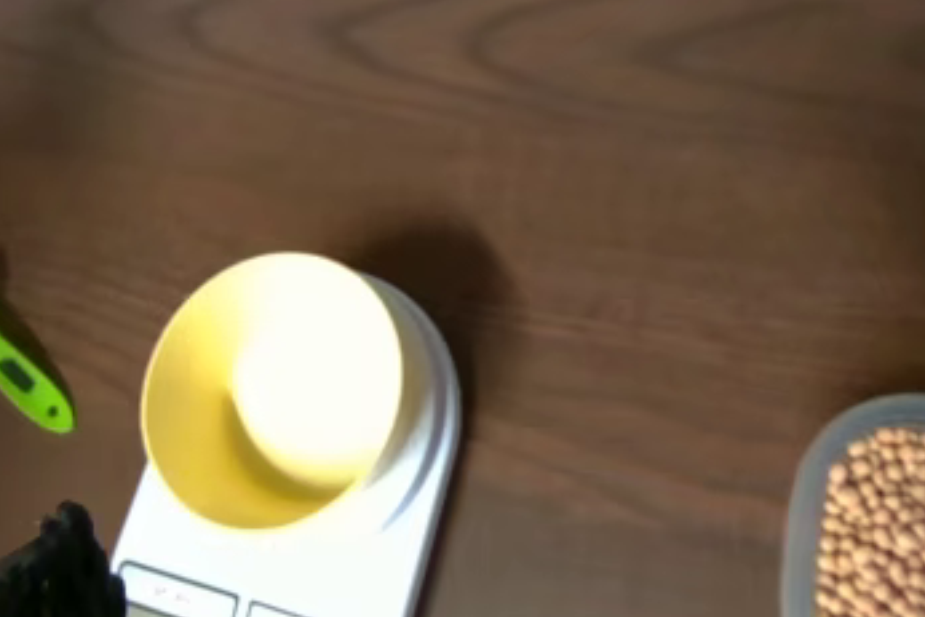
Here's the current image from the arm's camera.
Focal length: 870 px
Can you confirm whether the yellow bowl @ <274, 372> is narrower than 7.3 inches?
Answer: Yep.
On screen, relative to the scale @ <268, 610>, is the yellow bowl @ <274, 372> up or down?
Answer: Up.
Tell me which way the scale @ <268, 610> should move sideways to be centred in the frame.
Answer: Right.
